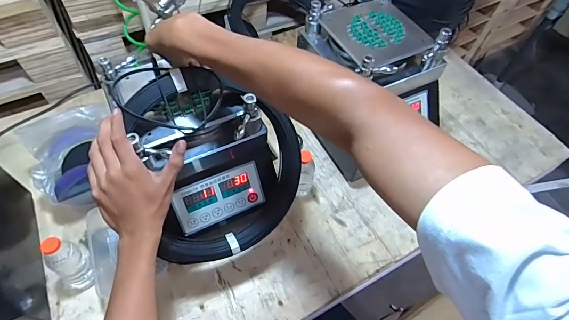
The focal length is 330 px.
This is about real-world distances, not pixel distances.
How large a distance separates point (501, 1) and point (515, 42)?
318 mm

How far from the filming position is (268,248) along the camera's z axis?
679 millimetres

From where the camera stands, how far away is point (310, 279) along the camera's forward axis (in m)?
0.654

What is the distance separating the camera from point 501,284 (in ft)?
0.655

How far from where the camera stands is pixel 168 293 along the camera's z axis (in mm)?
624

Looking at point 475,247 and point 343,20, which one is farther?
point 343,20

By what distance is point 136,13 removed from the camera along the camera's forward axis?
2.761ft

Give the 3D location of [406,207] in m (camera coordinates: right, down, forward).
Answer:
(0.093, 0.036, 0.256)

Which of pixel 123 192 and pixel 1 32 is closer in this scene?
pixel 123 192

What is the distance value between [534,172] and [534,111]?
63.84 inches

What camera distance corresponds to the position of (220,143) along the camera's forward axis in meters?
0.537

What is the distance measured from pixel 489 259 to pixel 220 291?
530mm

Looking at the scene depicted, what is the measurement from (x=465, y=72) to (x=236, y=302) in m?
0.914

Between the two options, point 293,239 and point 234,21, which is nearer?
point 293,239

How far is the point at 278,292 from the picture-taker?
0.638 m

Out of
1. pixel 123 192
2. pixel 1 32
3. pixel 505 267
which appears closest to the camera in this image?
pixel 505 267

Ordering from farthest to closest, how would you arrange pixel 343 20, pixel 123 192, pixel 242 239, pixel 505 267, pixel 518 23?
pixel 518 23, pixel 343 20, pixel 242 239, pixel 123 192, pixel 505 267

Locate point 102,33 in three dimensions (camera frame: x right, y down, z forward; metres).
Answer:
(-0.492, -0.341, 0.902)

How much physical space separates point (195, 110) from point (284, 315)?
400 millimetres

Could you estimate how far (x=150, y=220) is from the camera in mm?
449

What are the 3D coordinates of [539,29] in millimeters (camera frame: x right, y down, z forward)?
(1399, -716, 1831)

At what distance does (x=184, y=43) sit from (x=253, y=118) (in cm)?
15.8

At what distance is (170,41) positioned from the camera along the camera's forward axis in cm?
41.6
